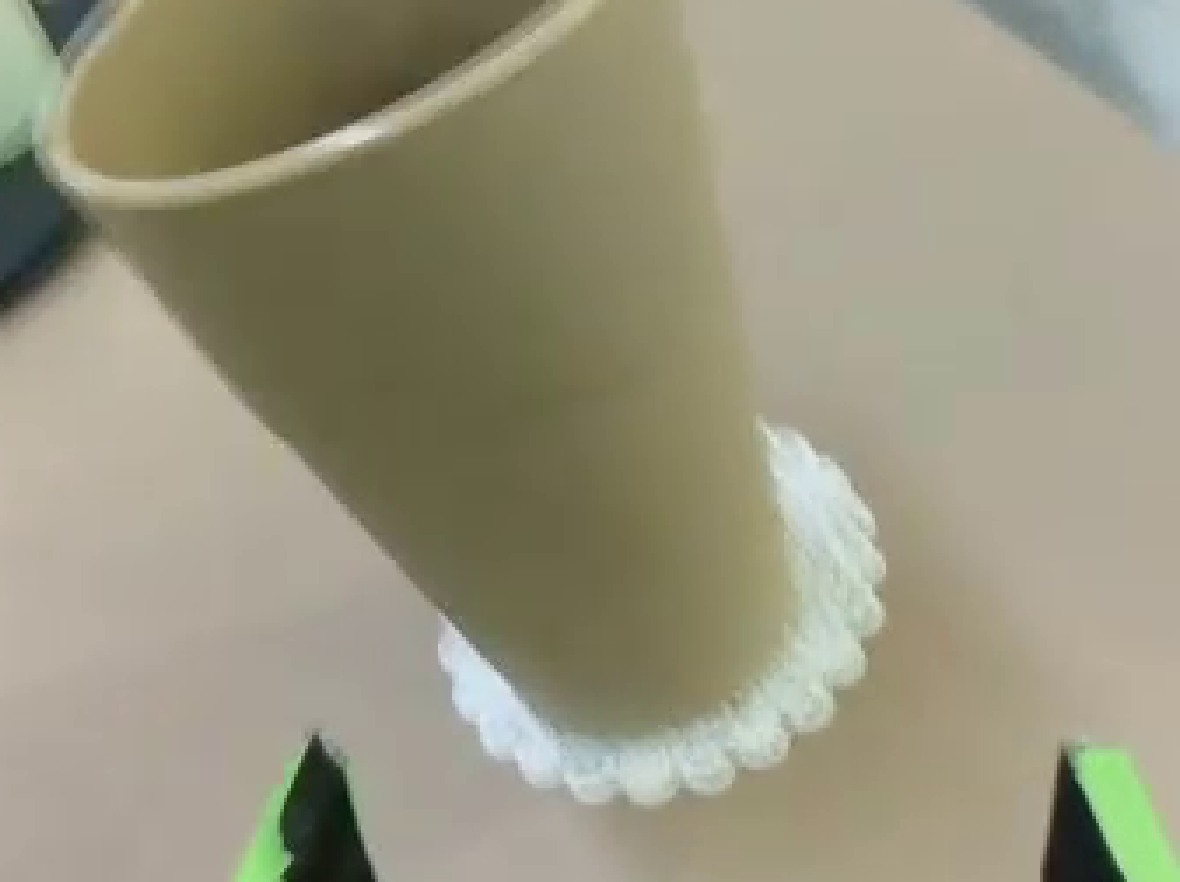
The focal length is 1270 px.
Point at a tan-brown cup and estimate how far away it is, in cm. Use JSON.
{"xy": [390, 145], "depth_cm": 12.6}
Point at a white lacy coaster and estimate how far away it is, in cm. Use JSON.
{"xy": [835, 558], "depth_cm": 26.8}
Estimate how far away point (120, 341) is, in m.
0.39
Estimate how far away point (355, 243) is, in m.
0.13
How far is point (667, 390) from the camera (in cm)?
17.7
